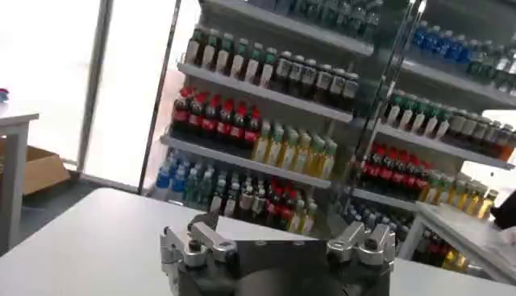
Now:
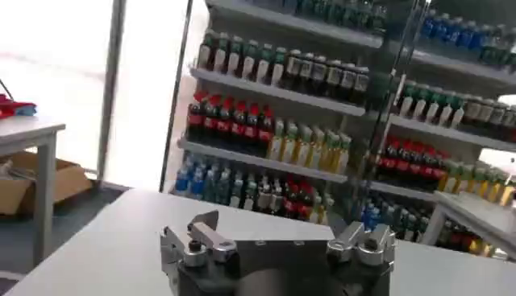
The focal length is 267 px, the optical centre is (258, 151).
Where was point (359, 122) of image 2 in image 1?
[346, 128]
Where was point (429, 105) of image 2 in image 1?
[415, 116]
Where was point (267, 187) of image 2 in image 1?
[250, 188]
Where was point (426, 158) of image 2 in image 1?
[410, 168]
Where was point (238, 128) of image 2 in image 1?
[223, 127]
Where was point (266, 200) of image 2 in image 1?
[248, 202]
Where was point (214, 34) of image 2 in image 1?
[203, 30]
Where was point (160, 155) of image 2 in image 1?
[143, 150]
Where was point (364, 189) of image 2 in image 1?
[348, 195]
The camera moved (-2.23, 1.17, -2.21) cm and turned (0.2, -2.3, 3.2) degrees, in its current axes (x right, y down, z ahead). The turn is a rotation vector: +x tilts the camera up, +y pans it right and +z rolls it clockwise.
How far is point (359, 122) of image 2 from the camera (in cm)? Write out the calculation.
Match in image 1: (346, 128)
Lens distortion: small
Corrected for the turn = (346, 128) rotated by (-0.2, 2.3, -3.2) degrees = (357, 123)
Parallax in x = 357 − 359 = -2 px, too small to triangulate
Estimated depth ≈ 139.4 cm
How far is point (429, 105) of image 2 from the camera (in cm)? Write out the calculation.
Match in image 1: (415, 116)
Lens distortion: small
Corrected for the turn = (415, 116) rotated by (-0.2, 2.3, -3.2) degrees = (427, 107)
Parallax in x = 427 − 429 = -2 px, too small to triangulate
Estimated depth ≈ 137.6 cm
